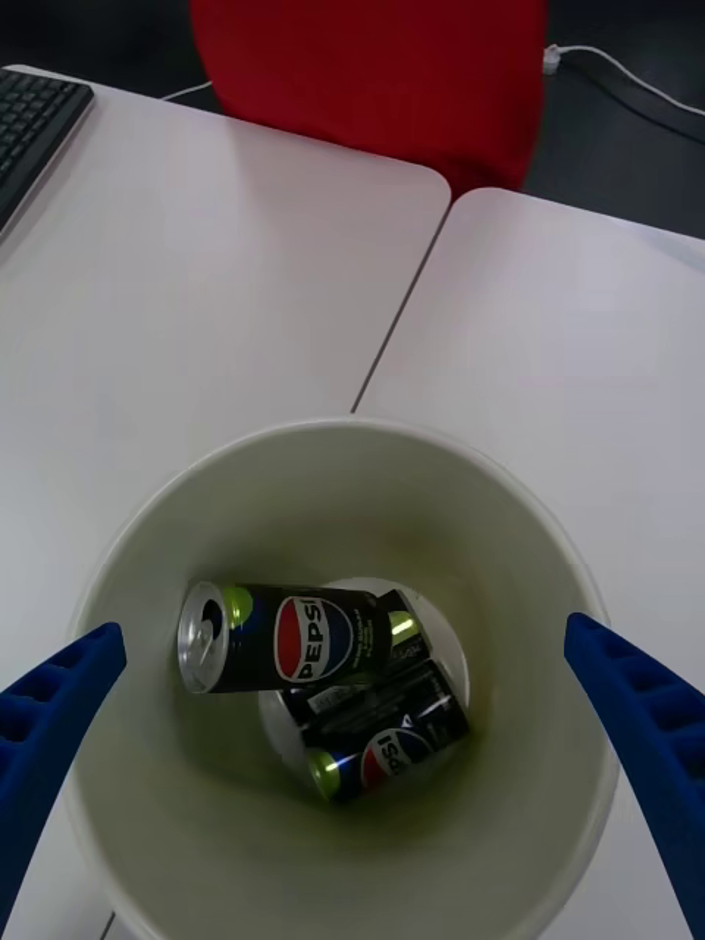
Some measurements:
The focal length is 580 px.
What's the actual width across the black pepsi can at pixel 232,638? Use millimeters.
50 millimeters
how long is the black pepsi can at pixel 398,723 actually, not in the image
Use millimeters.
89 millimeters
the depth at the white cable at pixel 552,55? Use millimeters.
1785 millimeters
